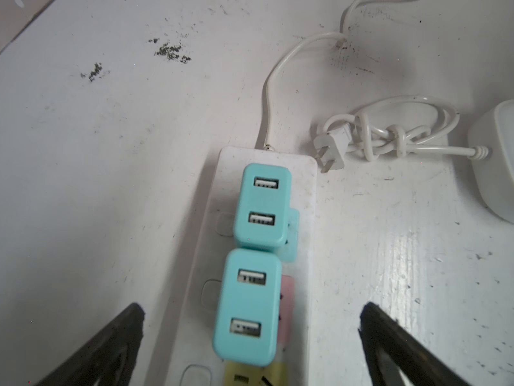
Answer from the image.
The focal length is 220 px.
end effector aim correction toward the white power strip at [195, 366]: Left 3.0 cm / down 4.8 cm.
depth at the white power strip at [195, 366]: 12.0 cm.
